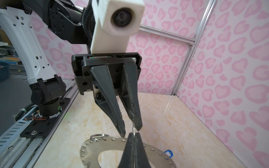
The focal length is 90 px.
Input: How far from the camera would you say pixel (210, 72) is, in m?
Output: 0.560 m
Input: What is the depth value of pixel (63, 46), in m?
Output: 0.570 m
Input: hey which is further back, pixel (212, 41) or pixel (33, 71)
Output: pixel (212, 41)
